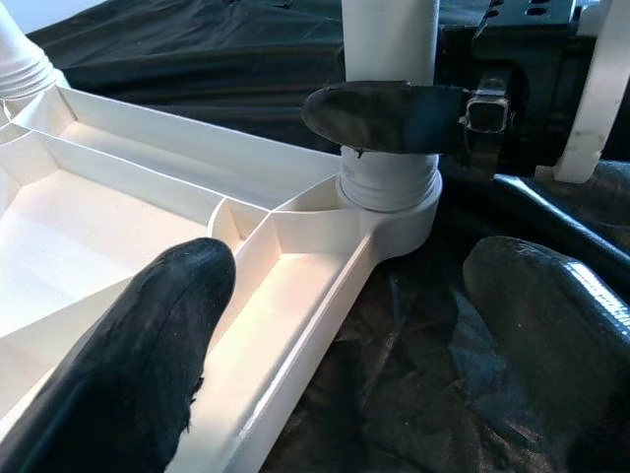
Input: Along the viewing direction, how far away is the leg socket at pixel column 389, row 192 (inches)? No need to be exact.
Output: The leg socket at pixel column 389, row 192 sits about 6 in away.
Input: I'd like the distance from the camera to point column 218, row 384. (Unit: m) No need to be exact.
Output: 0.14 m from the camera.
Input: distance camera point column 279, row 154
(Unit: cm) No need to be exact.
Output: Approximately 21 cm.
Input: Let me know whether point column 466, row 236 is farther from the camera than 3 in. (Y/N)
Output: Y
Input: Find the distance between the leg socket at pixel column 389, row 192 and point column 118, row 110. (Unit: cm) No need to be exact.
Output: Roughly 21 cm.
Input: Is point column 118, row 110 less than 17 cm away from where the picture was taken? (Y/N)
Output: N
